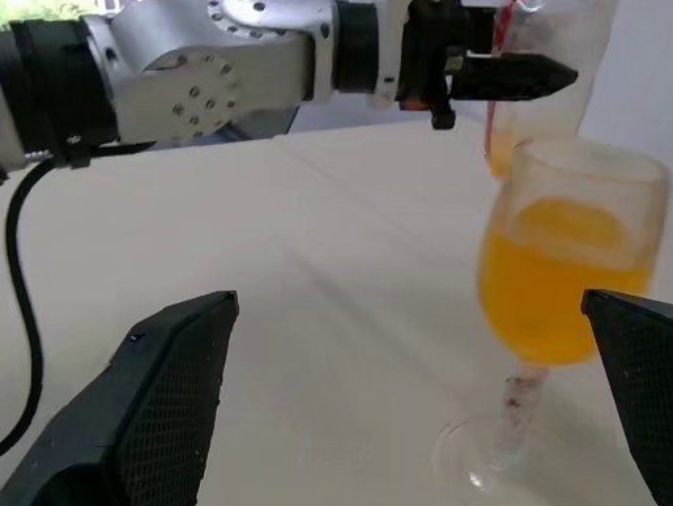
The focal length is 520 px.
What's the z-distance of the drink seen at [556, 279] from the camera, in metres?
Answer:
0.189
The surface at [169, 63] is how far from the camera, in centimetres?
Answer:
23.0
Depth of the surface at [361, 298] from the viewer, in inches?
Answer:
16.0
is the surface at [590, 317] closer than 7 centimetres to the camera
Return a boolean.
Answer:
False
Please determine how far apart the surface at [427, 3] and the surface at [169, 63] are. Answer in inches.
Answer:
5.1
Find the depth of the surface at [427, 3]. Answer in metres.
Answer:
0.255
